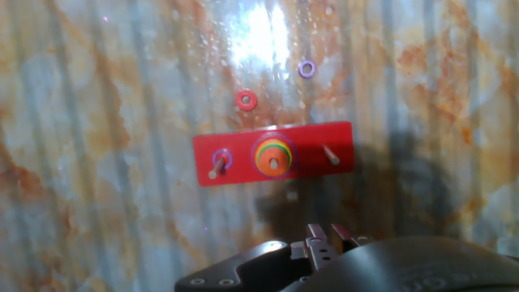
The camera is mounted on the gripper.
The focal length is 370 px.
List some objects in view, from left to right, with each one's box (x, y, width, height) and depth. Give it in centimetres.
- red peg board: [193, 122, 161, 65]; 41.3 cm
- red ring: [235, 89, 23, 22]; 41.1 cm
- orange ring: [258, 147, 32, 30]; 36.8 cm

